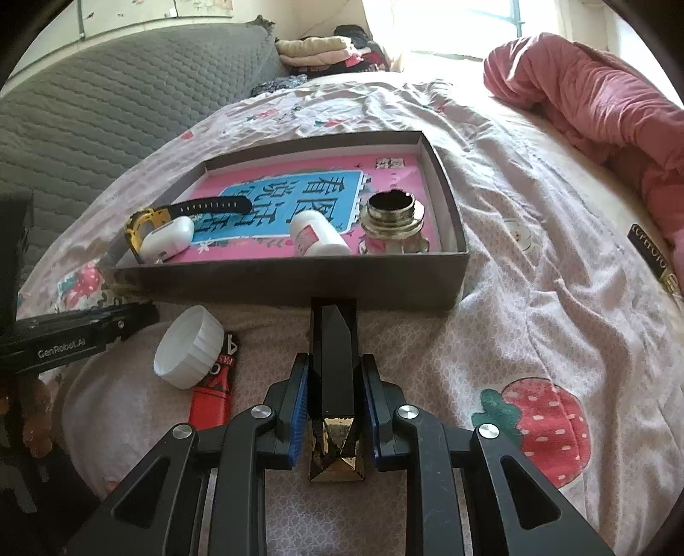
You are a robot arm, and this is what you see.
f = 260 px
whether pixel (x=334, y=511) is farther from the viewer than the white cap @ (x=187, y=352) nope
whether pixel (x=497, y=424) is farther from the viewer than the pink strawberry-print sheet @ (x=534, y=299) nope
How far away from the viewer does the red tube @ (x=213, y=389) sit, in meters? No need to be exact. 0.12 meters
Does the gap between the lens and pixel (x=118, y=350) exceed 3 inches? yep
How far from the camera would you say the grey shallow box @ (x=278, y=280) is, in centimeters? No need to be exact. 14 centimeters
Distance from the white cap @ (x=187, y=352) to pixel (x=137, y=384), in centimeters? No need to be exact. 7 centimeters
